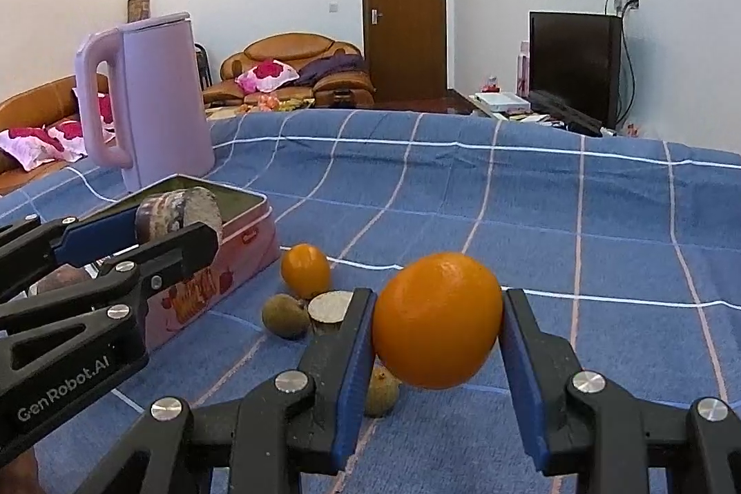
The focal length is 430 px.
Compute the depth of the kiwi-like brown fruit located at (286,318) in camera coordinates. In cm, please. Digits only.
22.9
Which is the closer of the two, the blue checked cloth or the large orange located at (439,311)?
large orange
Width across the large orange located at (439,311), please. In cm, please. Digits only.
3.3
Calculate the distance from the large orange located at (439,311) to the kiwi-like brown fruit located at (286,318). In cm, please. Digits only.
16.0
